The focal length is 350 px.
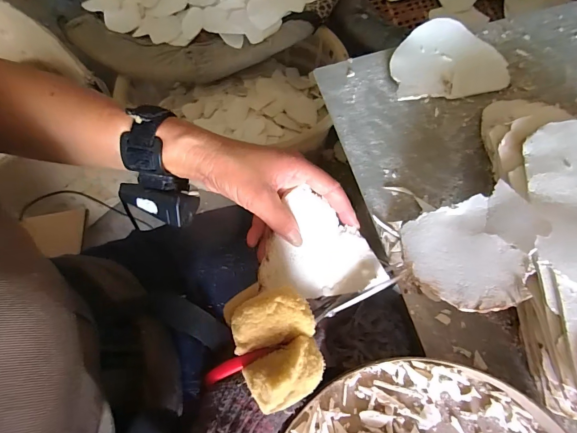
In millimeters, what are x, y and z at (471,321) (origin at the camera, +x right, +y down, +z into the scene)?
(197, 114, 372)

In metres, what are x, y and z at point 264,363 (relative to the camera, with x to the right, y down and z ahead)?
(-0.017, 0.102, 0.238)

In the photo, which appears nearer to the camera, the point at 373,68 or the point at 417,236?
the point at 417,236

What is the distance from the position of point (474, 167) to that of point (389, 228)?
0.447 feet

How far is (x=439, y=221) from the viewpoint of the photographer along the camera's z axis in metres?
0.37

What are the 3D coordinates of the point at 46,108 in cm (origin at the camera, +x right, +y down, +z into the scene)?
(-18.8, -8.3, 27.0)

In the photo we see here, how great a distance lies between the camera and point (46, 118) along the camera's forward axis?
27.2 centimetres

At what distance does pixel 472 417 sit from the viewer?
0.33 meters

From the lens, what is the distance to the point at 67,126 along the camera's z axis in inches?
10.90

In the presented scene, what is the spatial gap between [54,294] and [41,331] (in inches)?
0.88

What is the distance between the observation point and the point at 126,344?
303 millimetres

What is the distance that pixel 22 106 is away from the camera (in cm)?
26.7

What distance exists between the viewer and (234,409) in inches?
9.51

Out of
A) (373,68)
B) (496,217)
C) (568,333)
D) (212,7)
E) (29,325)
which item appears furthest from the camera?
(212,7)

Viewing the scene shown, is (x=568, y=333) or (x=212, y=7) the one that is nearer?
(x=568, y=333)

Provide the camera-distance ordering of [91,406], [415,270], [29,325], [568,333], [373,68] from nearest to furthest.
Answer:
[29,325] → [91,406] → [568,333] → [415,270] → [373,68]

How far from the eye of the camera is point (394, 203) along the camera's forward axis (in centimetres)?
42.5

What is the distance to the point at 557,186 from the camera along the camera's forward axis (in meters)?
0.33

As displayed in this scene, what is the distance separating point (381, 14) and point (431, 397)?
3.057 ft

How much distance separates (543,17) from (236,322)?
2.006 ft

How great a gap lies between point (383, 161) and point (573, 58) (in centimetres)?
31.2

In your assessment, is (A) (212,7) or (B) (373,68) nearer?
(B) (373,68)

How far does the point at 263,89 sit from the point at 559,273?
80.8 cm
